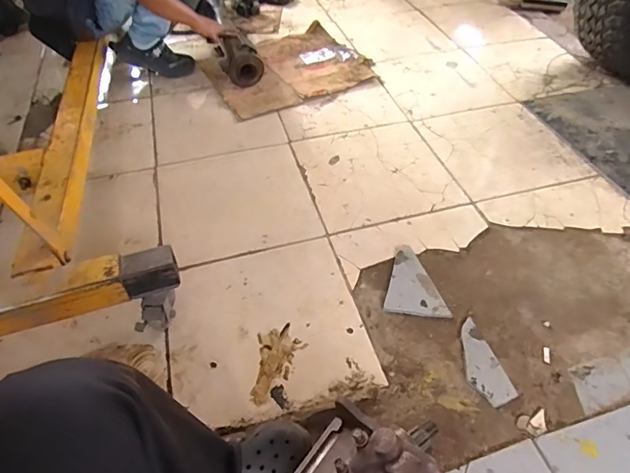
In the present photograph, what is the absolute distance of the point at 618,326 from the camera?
92.2 centimetres

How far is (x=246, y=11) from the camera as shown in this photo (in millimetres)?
1955

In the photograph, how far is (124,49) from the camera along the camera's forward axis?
154.3 centimetres

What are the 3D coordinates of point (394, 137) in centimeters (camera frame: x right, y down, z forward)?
(24.8, -30.8, 136.4)

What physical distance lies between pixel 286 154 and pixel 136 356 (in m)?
0.698

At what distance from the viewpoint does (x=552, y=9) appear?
6.460ft

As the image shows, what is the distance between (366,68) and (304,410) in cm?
127.3

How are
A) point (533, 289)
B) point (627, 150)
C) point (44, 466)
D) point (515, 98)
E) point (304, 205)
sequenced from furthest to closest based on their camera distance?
1. point (515, 98)
2. point (627, 150)
3. point (304, 205)
4. point (533, 289)
5. point (44, 466)

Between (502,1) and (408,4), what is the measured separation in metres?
0.440

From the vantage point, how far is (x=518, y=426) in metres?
0.773

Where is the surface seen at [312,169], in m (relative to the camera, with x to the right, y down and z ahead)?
(-0.008, -0.193, 1.254)

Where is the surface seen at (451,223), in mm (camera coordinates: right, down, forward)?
(343, -34, 1099)

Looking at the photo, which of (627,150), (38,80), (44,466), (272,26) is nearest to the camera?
(44,466)

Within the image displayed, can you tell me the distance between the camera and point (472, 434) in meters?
0.768

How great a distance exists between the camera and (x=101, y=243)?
1.051m

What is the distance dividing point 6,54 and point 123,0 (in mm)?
683

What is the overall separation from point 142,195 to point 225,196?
229 mm

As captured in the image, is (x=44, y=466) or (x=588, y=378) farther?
(x=588, y=378)

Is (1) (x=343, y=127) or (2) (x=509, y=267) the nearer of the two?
(2) (x=509, y=267)

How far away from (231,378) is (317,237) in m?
0.396

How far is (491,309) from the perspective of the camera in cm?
94.2

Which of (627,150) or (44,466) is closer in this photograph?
(44,466)

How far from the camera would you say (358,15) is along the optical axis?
6.418 feet
